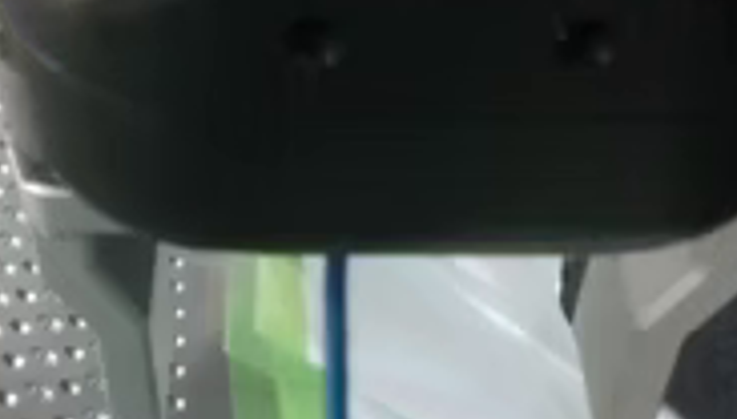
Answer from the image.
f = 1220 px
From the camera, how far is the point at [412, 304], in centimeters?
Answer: Close to 66.6 cm.
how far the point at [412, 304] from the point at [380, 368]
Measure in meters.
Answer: Around 0.114 m.
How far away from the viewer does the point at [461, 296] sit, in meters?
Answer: 0.742 m from the camera.
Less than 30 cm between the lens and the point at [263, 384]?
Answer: No
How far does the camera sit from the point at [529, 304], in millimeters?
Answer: It's about 847 mm away.
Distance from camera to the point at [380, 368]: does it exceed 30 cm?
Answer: Yes
